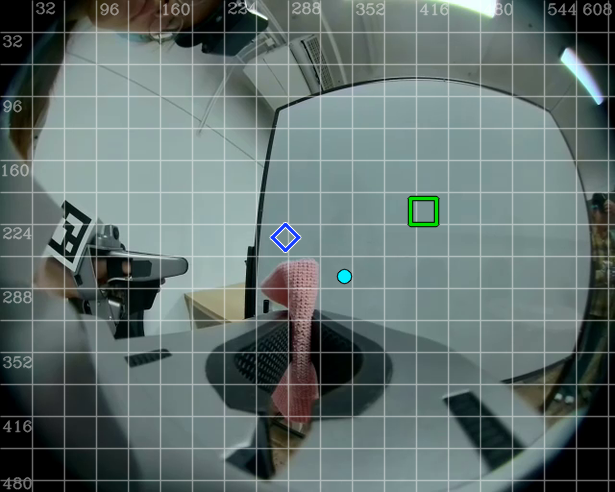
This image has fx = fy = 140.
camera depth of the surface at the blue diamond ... 15.3 in
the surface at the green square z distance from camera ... 9.8 in
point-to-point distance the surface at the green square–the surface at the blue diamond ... 13.1 in
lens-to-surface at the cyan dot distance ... 12.4 in
